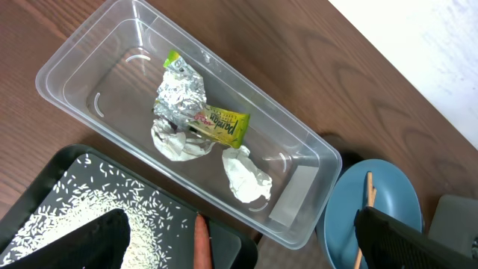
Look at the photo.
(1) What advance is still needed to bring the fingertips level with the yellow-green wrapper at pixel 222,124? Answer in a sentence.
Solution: In the pointing direction, the distance still to close between the jaws and the yellow-green wrapper at pixel 222,124 is 0.225 metres.
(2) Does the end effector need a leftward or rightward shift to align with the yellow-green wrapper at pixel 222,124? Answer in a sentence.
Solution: The side of the gripper that the yellow-green wrapper at pixel 222,124 is on is the left.
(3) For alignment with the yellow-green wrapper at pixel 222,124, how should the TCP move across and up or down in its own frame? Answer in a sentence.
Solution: Move the gripper 0.023 metres to the left and 0.057 metres down.
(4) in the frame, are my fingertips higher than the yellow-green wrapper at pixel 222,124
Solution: No.
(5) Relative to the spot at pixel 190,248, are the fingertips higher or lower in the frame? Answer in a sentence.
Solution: The fingertips are higher in the frame.
